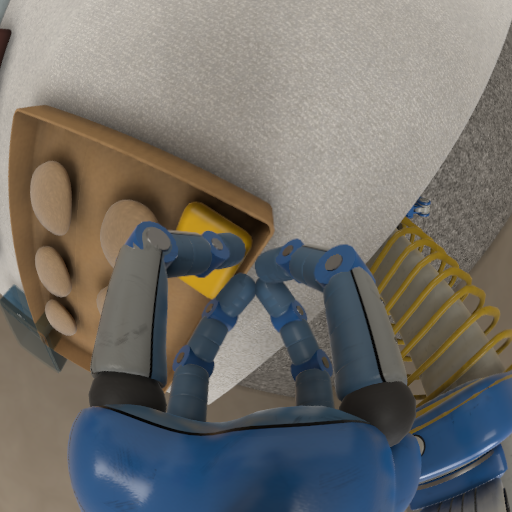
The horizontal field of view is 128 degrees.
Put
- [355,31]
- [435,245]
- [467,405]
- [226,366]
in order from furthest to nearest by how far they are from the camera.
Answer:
[435,245], [226,366], [355,31], [467,405]

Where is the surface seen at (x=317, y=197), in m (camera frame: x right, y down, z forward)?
(0.062, -0.059, 0.220)

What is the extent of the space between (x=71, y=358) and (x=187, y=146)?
52.6cm

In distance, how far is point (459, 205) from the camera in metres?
0.915

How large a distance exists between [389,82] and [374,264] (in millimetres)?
460

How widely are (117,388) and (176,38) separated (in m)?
0.252

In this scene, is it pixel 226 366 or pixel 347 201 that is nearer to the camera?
pixel 347 201

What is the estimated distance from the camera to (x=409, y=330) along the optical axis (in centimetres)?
40.8

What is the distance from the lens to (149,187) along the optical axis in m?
0.214

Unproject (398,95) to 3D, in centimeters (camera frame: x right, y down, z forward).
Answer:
(13.9, -15.6, 15.5)

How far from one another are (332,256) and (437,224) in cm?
134.8

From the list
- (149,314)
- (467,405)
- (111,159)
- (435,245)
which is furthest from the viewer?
(435,245)

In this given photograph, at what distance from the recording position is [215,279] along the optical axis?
0.225m

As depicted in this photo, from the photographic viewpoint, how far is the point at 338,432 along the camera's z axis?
0.023 m

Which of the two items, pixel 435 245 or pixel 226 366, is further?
pixel 435 245

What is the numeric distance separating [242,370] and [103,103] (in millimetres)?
461

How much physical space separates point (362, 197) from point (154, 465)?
25.0cm

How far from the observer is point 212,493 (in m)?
0.018

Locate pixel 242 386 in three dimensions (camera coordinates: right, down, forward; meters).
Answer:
(-0.126, 1.216, 1.906)

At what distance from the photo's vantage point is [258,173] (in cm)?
20.9

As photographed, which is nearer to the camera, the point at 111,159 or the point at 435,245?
the point at 111,159

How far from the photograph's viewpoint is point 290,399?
2016 millimetres

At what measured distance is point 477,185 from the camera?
83.5 centimetres
